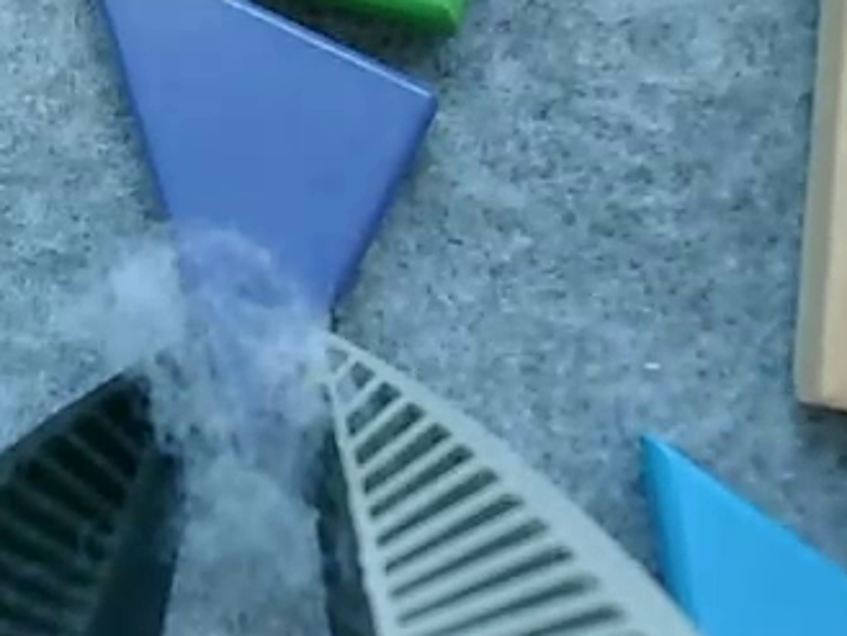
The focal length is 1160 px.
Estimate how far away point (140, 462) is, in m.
0.111
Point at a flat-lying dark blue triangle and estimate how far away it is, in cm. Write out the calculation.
Location: (281, 137)
Edges: (165, 208), (264, 10)
Size in the image = sqrt((264 - 165)**2 + (208 - 10)**2) = 221 px
True size ~ 2.5 cm
Depth = focal length * true size / size in the image = 1160 * 2.5 / 221 = 13.1 cm
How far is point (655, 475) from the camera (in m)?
0.124
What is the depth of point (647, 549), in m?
0.128
